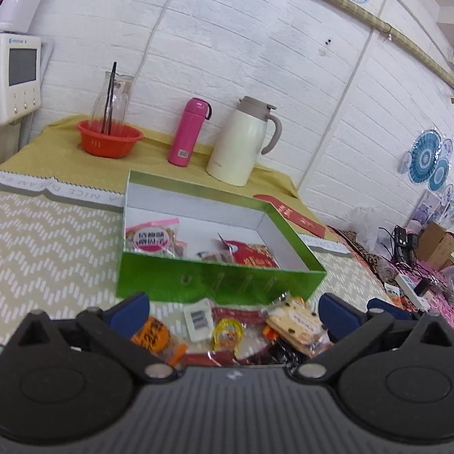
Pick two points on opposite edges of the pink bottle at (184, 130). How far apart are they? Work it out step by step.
True size ≈ 6.1 cm
Opposite edges: (177, 128), (198, 135)
Apparent size = √((198 - 177)² + (135 - 128)²) = 22 px
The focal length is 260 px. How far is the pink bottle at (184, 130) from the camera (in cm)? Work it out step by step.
Depth = focal length · true size / apparent size = 260 · 6.1 / 22 = 72.1 cm
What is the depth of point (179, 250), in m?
0.38
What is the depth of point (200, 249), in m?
0.41
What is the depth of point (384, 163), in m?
1.03
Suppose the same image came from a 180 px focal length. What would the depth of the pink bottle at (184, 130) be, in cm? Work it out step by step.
Depth = focal length · true size / apparent size = 180 · 6.1 / 22 = 49.9 cm
